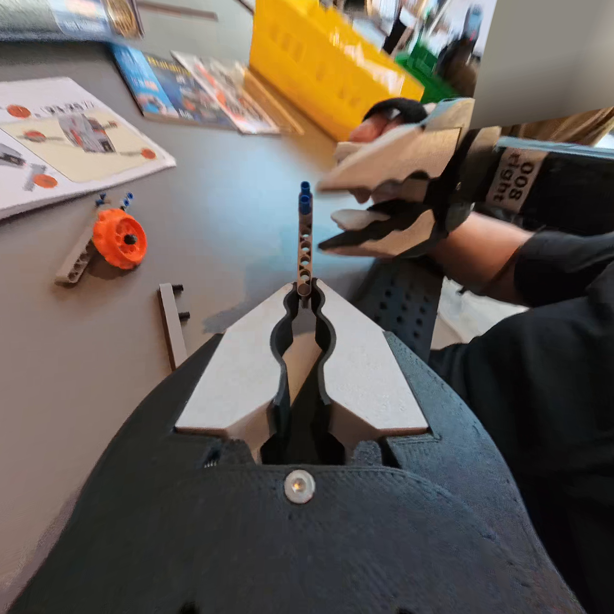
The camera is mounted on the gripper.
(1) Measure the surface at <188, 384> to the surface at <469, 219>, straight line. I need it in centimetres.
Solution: 38.2 centimetres.
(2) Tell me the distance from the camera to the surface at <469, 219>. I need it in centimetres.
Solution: 33.4 centimetres.
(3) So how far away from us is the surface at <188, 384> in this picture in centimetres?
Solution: 7.6 centimetres.
